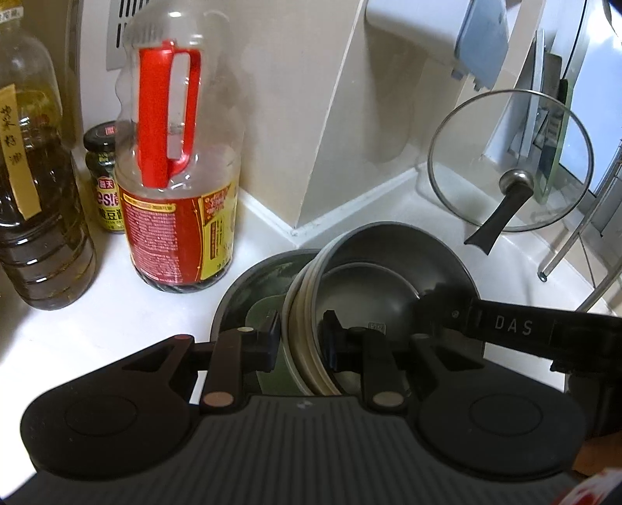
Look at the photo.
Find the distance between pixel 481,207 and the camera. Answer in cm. Roughly 55.6 centimetres from the viewpoint.
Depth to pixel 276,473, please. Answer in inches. Maybe 1.5 inches.
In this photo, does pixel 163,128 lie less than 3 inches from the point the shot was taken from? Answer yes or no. no
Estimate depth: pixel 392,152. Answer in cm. I'd say 37.7 centimetres.
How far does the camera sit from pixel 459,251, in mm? Depth: 462 millimetres.
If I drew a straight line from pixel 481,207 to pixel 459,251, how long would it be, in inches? 7.0 inches
